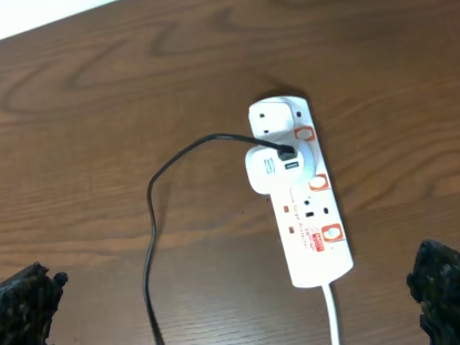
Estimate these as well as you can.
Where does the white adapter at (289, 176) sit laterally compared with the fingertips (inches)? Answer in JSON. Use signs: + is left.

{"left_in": -2.7}

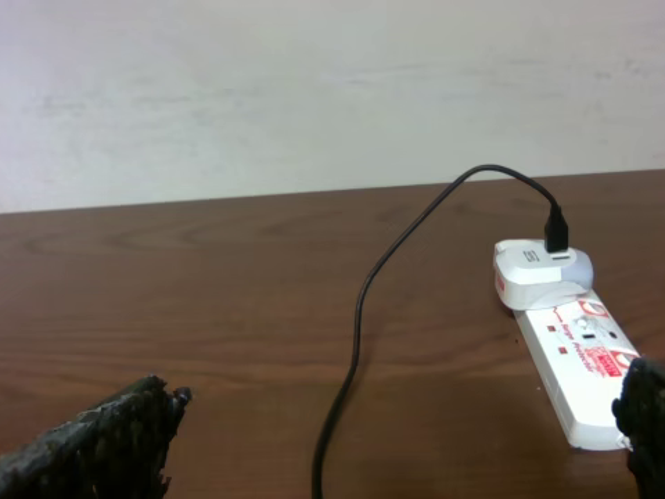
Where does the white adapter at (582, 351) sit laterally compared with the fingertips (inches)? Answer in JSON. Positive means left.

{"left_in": -5.3}

